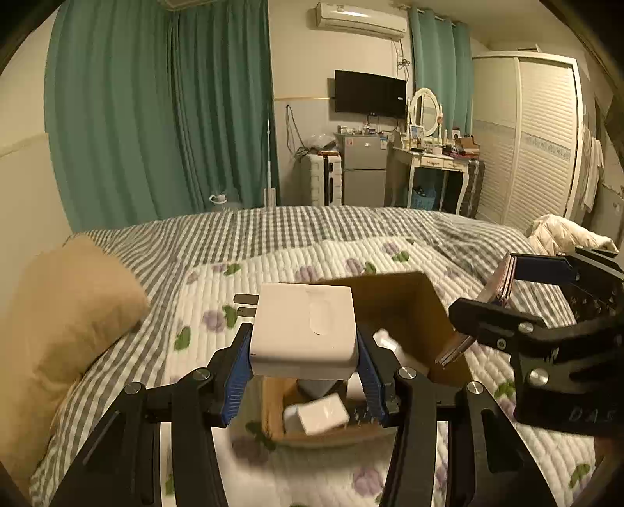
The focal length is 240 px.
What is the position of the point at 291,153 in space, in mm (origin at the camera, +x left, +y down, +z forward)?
(99, -1068, 2082)

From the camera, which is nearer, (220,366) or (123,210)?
(220,366)

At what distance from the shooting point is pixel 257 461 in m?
0.206

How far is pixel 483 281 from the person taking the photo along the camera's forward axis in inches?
13.53

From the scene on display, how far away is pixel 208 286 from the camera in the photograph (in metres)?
0.437

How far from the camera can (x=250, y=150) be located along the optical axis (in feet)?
6.772

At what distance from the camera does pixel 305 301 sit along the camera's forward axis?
0.395 ft

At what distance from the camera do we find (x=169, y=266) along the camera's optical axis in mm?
446

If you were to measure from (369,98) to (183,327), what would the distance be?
92.71 inches

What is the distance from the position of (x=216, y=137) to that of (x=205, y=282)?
6.713 feet

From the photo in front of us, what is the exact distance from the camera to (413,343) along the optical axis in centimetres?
33.4

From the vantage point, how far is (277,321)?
111 mm

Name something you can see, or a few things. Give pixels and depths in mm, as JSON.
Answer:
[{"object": "white charger", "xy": [304, 331], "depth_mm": 108}]

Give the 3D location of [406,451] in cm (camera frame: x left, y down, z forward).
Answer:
(-2.7, 4.7, 4.4)

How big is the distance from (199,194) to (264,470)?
239.0 centimetres

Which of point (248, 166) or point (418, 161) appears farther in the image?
point (248, 166)

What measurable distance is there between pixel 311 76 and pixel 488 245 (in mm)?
2152

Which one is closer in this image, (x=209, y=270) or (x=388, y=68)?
(x=209, y=270)
